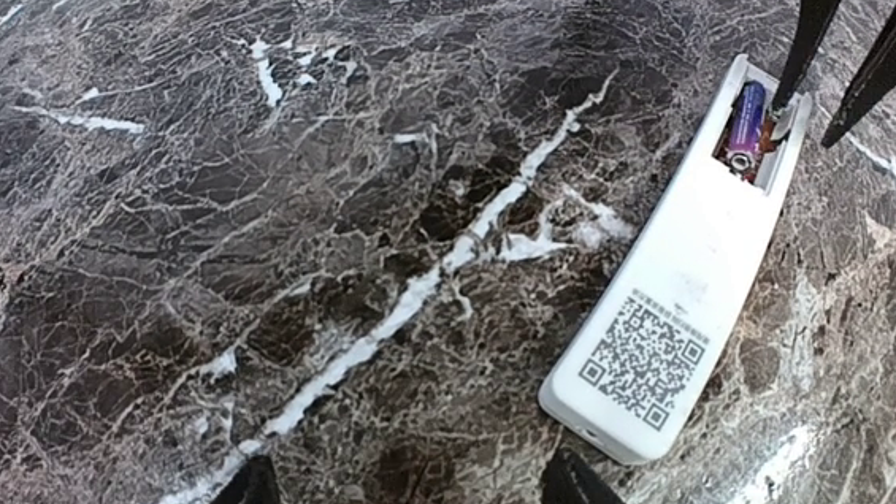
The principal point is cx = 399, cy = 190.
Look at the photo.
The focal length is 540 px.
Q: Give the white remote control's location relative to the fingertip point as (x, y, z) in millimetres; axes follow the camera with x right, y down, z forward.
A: [52, -9, 25]
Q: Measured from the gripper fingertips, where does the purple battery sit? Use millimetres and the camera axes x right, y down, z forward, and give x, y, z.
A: [116, -82, 65]
